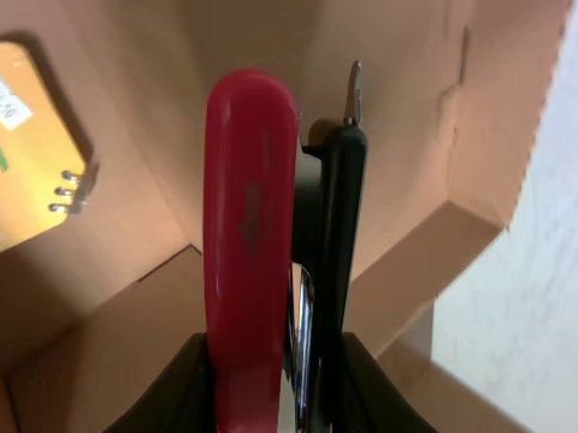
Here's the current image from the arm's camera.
Operator: Tell me the distance from the viewpoint to the spot at [51, 310]. I need it in centimeters. Round it.
Robot: 22 cm.
Operator: Camera distance of the spot at [490, 104]? I need it in centimeters. Round it.
Robot: Approximately 19 cm.
Operator: Depth-wise, the spot at [72, 277] or the spot at [416, 356]: which comes first?
Robot: Closer: the spot at [72, 277]
